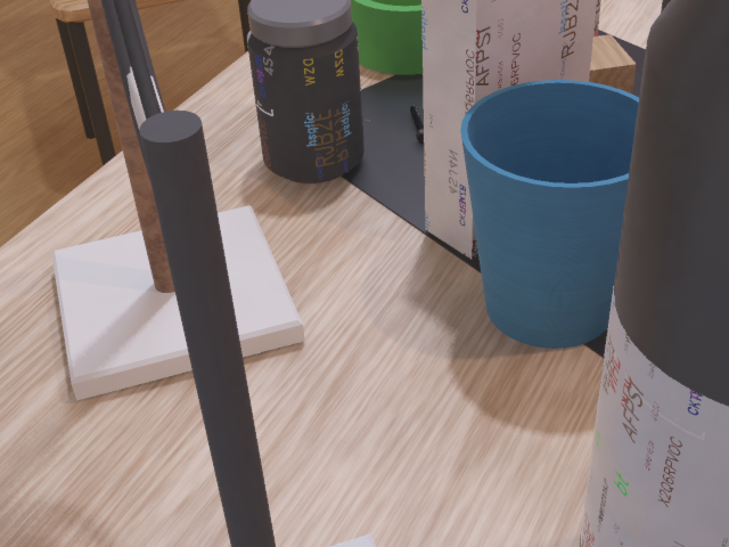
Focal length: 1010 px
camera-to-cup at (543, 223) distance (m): 0.438
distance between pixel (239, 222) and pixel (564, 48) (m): 0.199
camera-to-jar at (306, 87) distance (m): 0.571
